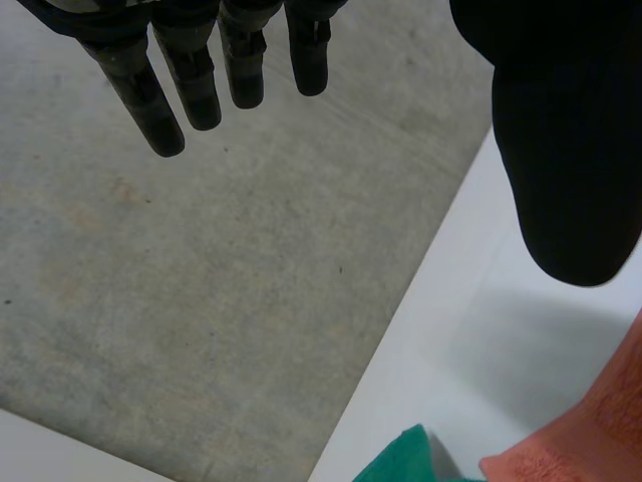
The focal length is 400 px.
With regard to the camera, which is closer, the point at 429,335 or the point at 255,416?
the point at 429,335

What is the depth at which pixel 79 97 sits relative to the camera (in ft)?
1.653

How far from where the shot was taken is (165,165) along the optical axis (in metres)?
0.522

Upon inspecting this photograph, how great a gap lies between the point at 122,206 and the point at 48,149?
11.5 centimetres

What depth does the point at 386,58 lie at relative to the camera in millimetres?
555

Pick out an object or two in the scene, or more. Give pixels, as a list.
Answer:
- towel [583,442]

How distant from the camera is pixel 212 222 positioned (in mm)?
533

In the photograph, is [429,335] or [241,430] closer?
[429,335]

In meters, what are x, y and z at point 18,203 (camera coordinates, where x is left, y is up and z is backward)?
(0.389, 0.053, -0.500)

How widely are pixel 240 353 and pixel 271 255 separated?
0.144 meters

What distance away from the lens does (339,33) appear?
0.545m

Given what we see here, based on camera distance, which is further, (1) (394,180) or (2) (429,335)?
(1) (394,180)

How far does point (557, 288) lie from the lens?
0.297 meters

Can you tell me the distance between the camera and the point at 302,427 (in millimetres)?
564

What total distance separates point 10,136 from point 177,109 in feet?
0.685

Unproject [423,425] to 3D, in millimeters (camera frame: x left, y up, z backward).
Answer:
(-96, -170, -368)

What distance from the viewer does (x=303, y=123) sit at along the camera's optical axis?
1.784 ft

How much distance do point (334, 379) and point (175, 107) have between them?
0.433 meters
